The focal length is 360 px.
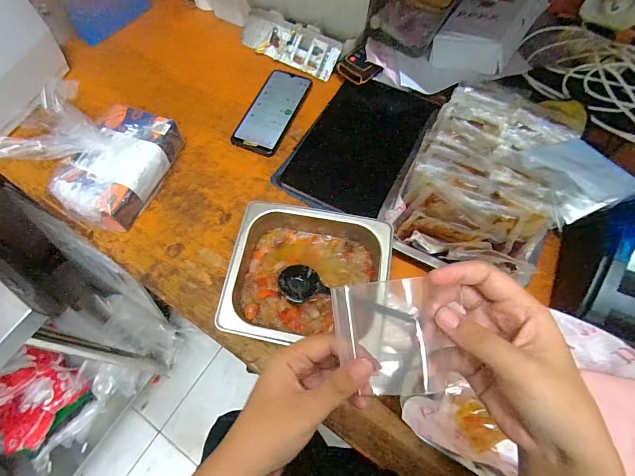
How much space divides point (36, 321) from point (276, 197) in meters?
0.39

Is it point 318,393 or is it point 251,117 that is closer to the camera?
point 318,393

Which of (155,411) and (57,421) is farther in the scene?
(155,411)

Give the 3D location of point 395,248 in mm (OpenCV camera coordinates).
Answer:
(98, 13, 489)

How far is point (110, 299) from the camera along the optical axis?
1.12m

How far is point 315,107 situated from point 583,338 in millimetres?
482

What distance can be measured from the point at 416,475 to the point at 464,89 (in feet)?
1.68

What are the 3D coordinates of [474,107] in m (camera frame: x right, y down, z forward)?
(0.219, -0.186, 0.548)

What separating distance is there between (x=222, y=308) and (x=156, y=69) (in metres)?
0.55

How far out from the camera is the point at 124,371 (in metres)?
0.94

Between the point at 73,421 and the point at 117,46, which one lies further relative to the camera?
the point at 73,421

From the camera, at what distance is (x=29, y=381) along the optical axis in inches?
32.57

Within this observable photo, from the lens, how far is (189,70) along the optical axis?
0.68m

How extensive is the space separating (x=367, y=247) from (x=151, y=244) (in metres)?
0.31

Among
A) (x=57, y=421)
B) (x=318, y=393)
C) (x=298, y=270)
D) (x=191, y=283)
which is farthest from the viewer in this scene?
(x=57, y=421)

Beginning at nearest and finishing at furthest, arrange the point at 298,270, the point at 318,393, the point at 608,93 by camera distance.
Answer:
1. the point at 318,393
2. the point at 298,270
3. the point at 608,93

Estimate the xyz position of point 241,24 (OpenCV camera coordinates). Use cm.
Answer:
(-15.7, -43.3, 72.6)

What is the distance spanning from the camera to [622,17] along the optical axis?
0.64 meters

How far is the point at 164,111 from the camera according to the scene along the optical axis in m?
0.63

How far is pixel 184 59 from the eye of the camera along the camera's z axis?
0.70 m

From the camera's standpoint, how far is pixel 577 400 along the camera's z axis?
225 mm

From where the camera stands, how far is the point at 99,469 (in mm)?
1106

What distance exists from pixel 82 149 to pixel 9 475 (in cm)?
104.7
